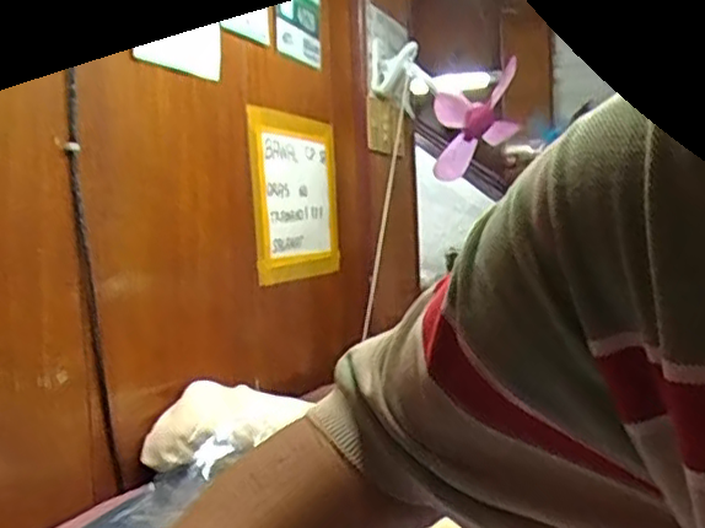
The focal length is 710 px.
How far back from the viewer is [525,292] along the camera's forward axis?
0.262 meters

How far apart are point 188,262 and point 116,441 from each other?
0.276m

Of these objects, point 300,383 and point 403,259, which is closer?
point 300,383

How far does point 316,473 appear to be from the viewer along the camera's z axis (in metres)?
0.320

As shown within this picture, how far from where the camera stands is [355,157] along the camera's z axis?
1.643 metres

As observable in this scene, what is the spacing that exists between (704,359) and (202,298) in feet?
3.227

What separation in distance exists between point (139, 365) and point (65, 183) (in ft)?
0.885

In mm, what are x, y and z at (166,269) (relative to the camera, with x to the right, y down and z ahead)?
(-265, 8, 1018)

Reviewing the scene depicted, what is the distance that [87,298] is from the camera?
2.830 feet

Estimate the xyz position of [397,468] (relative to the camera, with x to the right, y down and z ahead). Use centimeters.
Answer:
(2.1, 9.6, 33.7)

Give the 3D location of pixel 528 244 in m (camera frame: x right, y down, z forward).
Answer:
(0.063, -0.007, 0.257)

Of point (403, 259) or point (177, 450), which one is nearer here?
point (177, 450)

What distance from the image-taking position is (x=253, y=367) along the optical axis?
4.314ft

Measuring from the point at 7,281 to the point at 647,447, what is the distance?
751 mm

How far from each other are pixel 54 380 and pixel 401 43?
1245 mm

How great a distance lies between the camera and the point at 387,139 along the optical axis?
5.621 feet

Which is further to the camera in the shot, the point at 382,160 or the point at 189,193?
the point at 382,160

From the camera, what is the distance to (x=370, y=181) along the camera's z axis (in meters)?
1.643

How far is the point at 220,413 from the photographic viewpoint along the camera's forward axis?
3.247 feet

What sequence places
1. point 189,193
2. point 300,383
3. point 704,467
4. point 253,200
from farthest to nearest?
1. point 300,383
2. point 253,200
3. point 189,193
4. point 704,467

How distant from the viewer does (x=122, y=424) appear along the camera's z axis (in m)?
1.012

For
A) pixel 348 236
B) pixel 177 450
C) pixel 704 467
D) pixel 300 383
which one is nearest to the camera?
pixel 704 467

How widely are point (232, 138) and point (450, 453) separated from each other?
1020 mm
